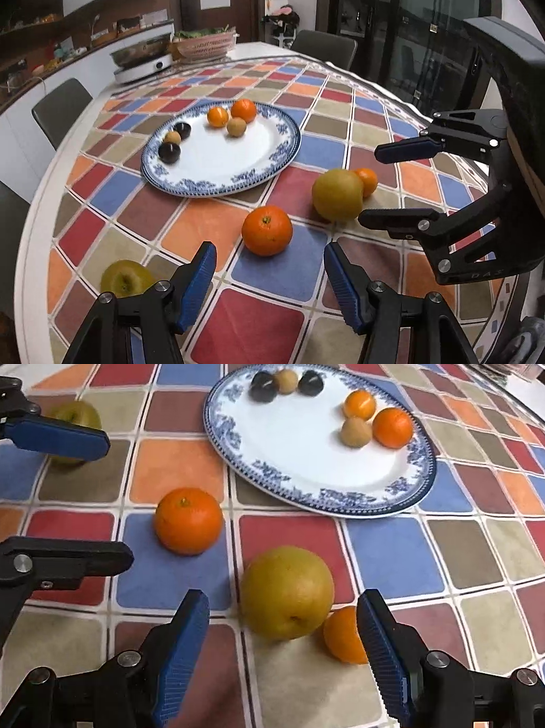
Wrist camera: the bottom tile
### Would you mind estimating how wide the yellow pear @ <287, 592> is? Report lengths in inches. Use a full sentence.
The real-world width of the yellow pear @ <287, 592> is close to 1.8 in.

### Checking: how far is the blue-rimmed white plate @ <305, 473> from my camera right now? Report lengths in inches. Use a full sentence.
Along the camera's viewing axis, the blue-rimmed white plate @ <305, 473> is 9.8 in out.

